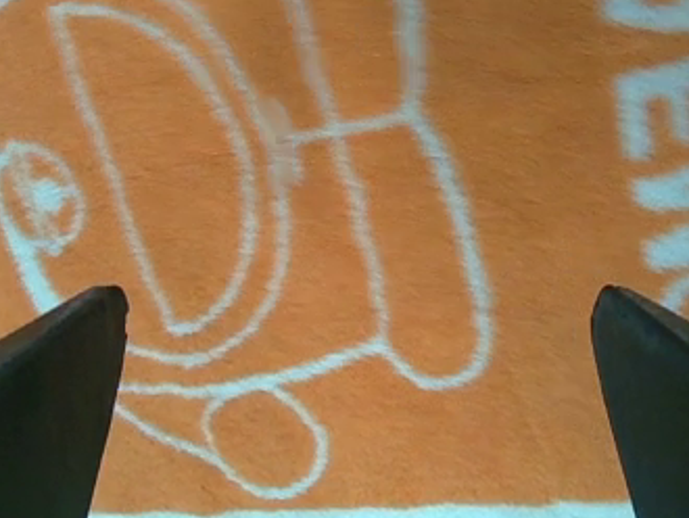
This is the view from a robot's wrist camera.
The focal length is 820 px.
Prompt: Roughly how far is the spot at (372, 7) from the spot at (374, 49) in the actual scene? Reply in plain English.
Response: Between the spot at (372, 7) and the spot at (374, 49), the distance is 1.1 centimeters.

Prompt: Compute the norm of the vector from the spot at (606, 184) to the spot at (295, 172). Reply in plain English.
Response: The distance of the spot at (606, 184) from the spot at (295, 172) is about 8.5 centimeters.

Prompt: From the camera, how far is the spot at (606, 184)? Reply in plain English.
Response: From the lens, the spot at (606, 184) is about 20.5 centimeters away.

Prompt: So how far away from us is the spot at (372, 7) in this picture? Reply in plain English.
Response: The depth of the spot at (372, 7) is 20.4 centimeters.

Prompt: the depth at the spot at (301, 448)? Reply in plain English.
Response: Along the camera's viewing axis, the spot at (301, 448) is 27.9 centimeters out.

